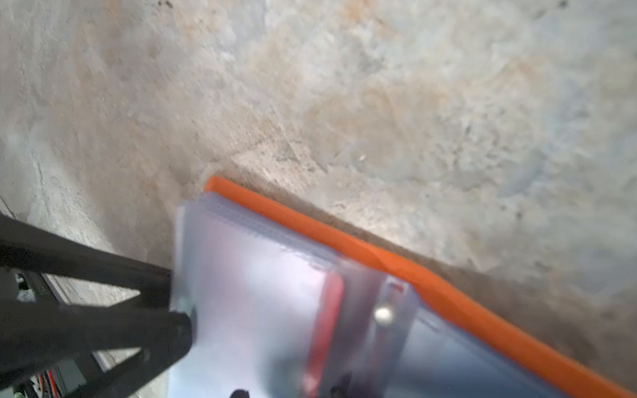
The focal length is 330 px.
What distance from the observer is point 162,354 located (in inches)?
3.97

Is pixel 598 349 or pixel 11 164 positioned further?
pixel 11 164

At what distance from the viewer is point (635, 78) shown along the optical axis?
6.0cm

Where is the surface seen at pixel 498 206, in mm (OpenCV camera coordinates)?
(36, 2, 72)

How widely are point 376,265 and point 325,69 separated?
0.163 ft

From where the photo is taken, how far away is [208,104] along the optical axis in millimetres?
113

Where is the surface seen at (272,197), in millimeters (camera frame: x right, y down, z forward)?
(-15, 0, 103)

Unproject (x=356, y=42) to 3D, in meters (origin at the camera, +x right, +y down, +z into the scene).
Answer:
(0.009, -0.035, 0.083)

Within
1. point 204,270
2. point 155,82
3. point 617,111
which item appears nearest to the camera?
point 617,111

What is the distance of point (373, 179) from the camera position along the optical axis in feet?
0.28

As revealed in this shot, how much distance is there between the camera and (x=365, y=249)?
0.09 meters

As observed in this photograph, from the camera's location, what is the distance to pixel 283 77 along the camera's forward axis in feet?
0.31

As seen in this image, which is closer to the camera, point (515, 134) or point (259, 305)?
point (515, 134)

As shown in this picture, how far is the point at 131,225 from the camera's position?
15.2 centimetres

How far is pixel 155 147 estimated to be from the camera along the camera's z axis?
13.3cm

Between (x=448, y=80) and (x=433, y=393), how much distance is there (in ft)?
0.22

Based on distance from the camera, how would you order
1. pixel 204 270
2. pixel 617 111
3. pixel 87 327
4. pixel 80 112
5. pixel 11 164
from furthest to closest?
pixel 11 164, pixel 80 112, pixel 204 270, pixel 87 327, pixel 617 111

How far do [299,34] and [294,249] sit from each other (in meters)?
0.06

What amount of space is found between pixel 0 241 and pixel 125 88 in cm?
7.7

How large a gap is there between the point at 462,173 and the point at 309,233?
42mm

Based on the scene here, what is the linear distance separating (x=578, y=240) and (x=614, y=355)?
0.067 feet

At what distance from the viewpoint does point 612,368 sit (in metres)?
0.07

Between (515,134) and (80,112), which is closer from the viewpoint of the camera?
(515,134)
